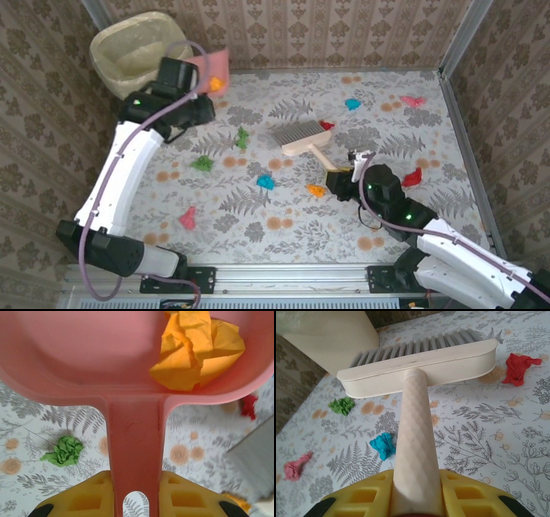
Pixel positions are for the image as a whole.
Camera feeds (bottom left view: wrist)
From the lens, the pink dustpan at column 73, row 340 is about 4.3 inches away.
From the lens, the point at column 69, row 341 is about 4.3 inches away.
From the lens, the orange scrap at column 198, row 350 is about 4.1 inches away.
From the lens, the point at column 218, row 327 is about 4.1 inches away.
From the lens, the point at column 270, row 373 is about 3.2 inches away.
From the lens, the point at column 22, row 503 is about 12.6 inches away.
